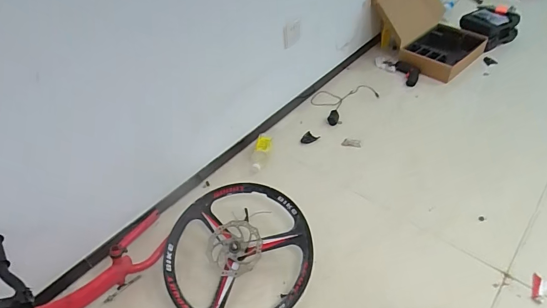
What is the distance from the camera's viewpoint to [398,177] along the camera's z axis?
1.31 m

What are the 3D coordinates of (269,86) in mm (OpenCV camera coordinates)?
(-14, -268, 1497)

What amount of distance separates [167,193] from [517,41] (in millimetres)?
1992

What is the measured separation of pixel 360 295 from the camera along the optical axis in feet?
3.24

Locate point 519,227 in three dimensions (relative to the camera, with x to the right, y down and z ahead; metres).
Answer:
(0.736, 0.219, 1.127)

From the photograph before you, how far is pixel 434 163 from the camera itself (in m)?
1.35

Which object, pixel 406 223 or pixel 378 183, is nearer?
pixel 406 223

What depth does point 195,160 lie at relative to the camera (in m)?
1.27

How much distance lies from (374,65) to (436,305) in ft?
3.94

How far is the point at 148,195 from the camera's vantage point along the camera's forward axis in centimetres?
116.7

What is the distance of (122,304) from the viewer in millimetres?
1033

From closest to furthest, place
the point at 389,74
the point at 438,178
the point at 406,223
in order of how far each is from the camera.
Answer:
1. the point at 406,223
2. the point at 438,178
3. the point at 389,74

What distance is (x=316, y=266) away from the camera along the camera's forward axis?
105.7 cm

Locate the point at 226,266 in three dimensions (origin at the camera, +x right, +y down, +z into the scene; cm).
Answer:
(-12.5, 29.9, 100.5)

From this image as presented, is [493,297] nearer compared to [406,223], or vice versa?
[493,297]

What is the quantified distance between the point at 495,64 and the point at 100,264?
74.54 inches

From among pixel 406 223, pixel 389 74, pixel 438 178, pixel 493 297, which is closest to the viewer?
pixel 493 297

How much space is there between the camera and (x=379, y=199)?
4.104 ft

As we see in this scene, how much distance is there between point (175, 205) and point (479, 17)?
1.72 m

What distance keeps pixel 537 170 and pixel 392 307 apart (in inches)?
30.75

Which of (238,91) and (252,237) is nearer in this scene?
(252,237)

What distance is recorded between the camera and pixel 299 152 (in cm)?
143.4

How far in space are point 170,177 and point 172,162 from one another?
52 mm
